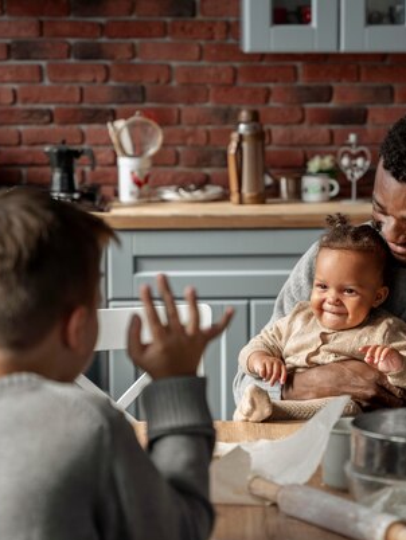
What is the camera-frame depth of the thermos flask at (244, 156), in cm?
410.5
